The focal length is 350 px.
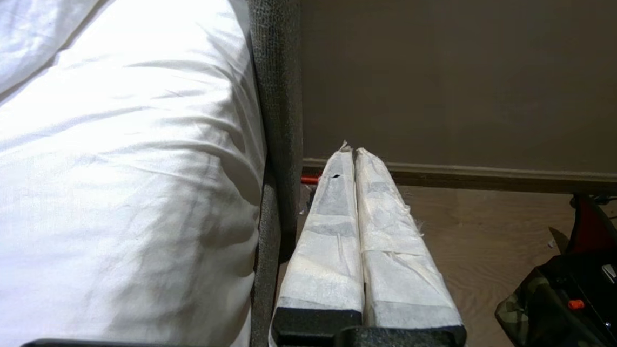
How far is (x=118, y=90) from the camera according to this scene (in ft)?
1.000

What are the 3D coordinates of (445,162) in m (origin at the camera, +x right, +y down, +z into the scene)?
(0.365, -0.031, 0.926)

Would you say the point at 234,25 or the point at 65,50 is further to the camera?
the point at 234,25

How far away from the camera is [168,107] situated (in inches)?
12.10

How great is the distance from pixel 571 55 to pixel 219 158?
74.6cm

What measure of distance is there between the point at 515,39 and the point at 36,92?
2.496ft

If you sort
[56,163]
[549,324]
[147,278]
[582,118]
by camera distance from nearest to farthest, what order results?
[147,278]
[56,163]
[549,324]
[582,118]

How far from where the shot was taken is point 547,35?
2.164 ft

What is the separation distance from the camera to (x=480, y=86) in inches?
29.65

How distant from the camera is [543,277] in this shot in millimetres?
701

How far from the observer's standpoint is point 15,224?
215 millimetres

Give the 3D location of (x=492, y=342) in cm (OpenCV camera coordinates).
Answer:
(38.0, 35.1, 70.3)

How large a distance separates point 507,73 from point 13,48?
0.802 meters

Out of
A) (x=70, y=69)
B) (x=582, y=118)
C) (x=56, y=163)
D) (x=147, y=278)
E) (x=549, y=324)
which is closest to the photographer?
(x=147, y=278)

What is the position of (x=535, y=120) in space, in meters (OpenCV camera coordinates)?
(0.536, -0.127, 0.808)

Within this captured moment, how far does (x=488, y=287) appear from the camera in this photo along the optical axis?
0.783m

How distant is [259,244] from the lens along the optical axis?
51.9cm

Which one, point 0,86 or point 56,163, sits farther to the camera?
point 0,86

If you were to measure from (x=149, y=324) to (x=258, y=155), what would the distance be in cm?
30.6

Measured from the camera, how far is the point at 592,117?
0.788 meters

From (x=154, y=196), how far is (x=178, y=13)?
248 millimetres

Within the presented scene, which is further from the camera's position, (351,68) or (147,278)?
(351,68)

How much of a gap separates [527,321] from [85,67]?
84.7 cm
